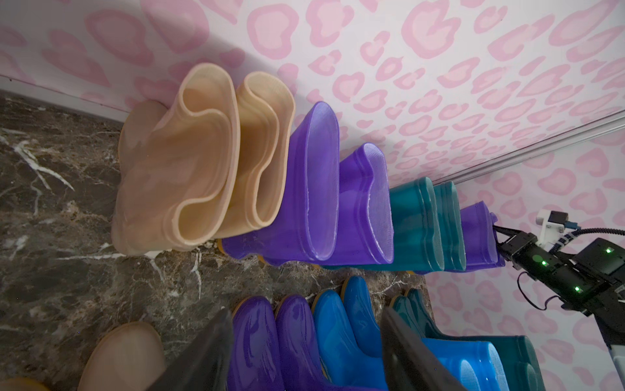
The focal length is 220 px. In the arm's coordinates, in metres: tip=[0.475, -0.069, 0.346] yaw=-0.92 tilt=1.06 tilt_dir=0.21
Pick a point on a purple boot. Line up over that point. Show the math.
Purple boot: at (255, 373)
Where the gripper would land: (172, 309)
Gap right in the image ≈ 0.125 m
Gap up in the image ≈ -0.084 m
Image right, in the arm's axes = (cos(yaw), sin(yaw)) = (cos(-0.92), sin(-0.92)) = (0.606, -0.796)
Image up, in the arm's axes = (-sin(yaw), cos(yaw)) = (0.796, 0.606)
Move = gap right * image right + gap up * image up = 0.125 * (0.606, -0.796) + (-0.084) * (0.796, 0.606) = (0.009, -0.150) m
New position = tip + move = (0.475, -0.069) + (0.009, -0.150) = (0.484, -0.219) m
Length of the move = sqrt(0.009^2 + (-0.150)^2) = 0.150 m
Lined up to begin with (within 0.02 m)? 0.150 >= 0.02, so no
